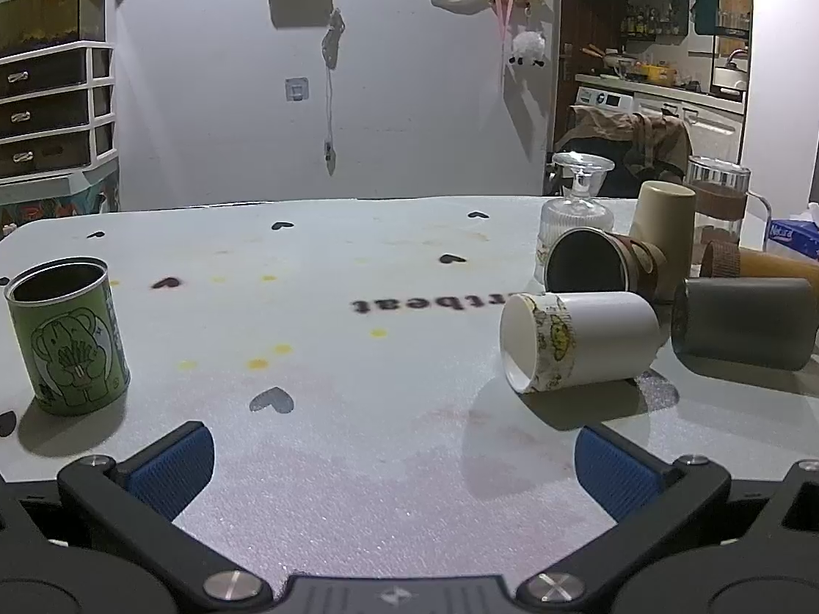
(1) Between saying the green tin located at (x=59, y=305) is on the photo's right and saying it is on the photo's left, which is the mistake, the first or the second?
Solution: the first
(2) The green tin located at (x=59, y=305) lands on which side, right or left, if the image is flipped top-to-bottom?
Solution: left
